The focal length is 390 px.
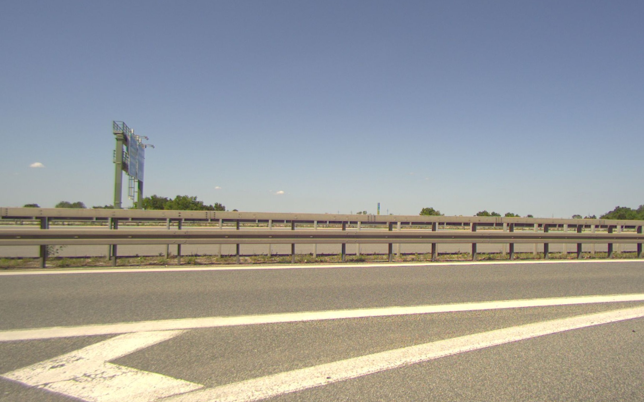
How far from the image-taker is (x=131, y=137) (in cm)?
4674

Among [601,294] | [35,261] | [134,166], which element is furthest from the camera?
[134,166]

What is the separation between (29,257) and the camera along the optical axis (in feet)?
31.7

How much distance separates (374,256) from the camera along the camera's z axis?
11.4 m

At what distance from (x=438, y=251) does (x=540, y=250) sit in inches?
165

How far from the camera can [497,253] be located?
12417 millimetres

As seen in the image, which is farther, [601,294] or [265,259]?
[265,259]

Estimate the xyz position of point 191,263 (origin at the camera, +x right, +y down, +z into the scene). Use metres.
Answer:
(-2.93, 1.36, 9.01)

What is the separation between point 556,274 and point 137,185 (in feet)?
190

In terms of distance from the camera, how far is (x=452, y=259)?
9.93 m

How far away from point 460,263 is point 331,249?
208 inches

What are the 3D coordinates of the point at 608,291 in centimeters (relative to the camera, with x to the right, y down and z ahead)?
(490, 149, 642)

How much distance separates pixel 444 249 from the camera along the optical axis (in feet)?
47.2

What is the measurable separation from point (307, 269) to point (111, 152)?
4120 centimetres

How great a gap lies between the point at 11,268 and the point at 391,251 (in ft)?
31.1

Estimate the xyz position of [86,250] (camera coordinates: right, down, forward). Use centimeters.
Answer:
(-686, 139, 1187)

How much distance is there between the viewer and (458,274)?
24.8 feet

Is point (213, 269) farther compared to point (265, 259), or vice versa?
point (265, 259)

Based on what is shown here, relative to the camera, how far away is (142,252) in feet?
38.2

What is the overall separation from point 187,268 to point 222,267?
67cm

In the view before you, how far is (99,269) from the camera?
7.64 metres

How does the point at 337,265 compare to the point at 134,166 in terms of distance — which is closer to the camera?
the point at 337,265

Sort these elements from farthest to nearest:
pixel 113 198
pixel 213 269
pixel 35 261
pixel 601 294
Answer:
pixel 113 198 → pixel 35 261 → pixel 213 269 → pixel 601 294
